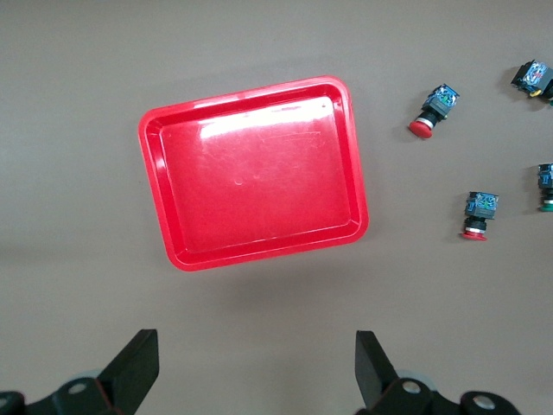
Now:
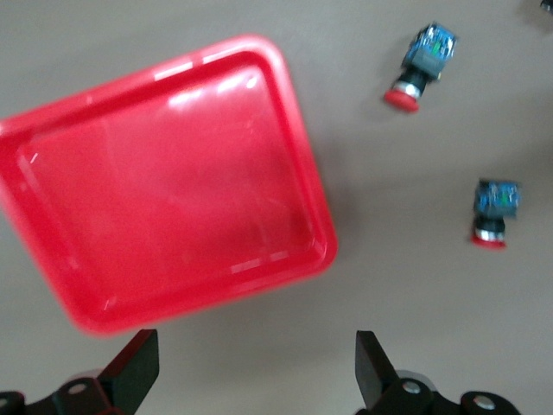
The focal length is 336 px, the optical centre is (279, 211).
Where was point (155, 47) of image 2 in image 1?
[264, 77]
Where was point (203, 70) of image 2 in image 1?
[294, 94]
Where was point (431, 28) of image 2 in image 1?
[442, 88]
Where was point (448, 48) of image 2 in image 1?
[453, 100]
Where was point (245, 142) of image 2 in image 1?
[313, 145]
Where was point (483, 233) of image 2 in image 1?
[471, 229]
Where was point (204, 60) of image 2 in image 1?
[298, 87]
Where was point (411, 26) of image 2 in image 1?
[429, 85]
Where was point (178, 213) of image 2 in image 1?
[257, 188]
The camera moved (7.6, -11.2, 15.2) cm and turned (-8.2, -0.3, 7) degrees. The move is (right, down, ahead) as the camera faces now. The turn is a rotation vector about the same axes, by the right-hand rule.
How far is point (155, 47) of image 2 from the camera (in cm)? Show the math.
Same point in image 1: (264, 77)
Lens distortion: small
With the camera's turn undone = (264, 77) rotated by (8.2, 0.3, -7) degrees = (244, 21)
Parallax in x = 244 − 155 = 89 px
Pixels from centre = 244 − 279 = -35 px
Depth = (focal length × move right − pixels from centre × move ahead) / parallax = (336 × 7.6 − (-35) × 15.2) / 89 = (2553.6 − (-532)) / 89 = 3085.6 / 89 = 34.7 cm
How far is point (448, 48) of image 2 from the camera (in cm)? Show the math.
Same point in image 1: (453, 100)
Lens distortion: small
With the camera's turn undone = (453, 100) rotated by (8.2, 0.3, -7) degrees = (448, 21)
Parallax in y = 21 − 48 = -27 px
Pixels from centre = 21 − 211 = -190 px
Depth = (focal length × move down − pixels from centre × move ahead) / parallax = (336 × (-11.2) − (-190) × 15.2) / (-27) = (-3763.2 − (-2888)) / (-27) = -875.2 / (-27) = 32.4 cm
